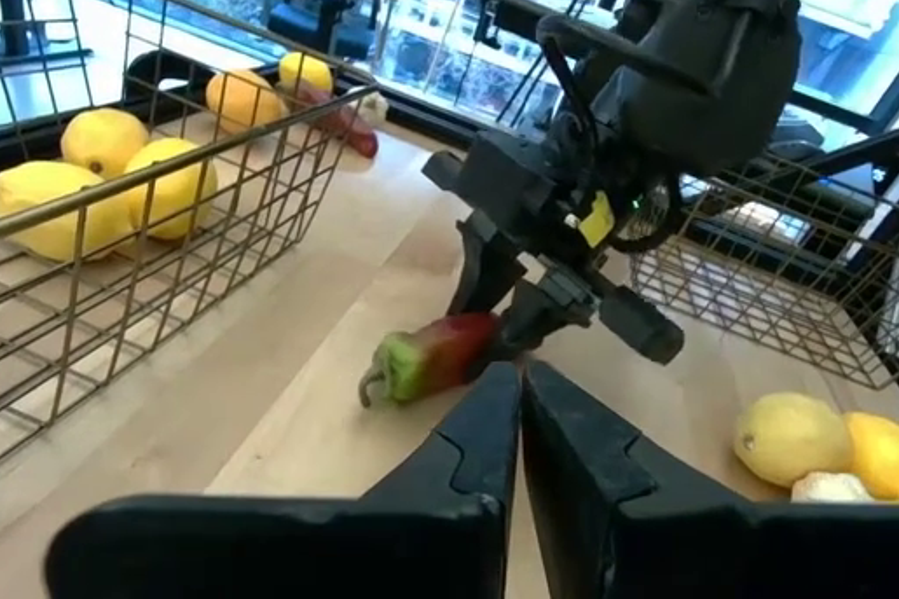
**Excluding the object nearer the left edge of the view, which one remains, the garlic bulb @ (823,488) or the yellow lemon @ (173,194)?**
the garlic bulb

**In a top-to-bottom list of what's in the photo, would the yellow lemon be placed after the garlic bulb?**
no

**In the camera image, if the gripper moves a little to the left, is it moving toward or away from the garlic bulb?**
away from

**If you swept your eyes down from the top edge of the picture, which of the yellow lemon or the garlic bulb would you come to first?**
the yellow lemon

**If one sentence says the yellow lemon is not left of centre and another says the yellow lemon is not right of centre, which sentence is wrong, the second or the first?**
the first

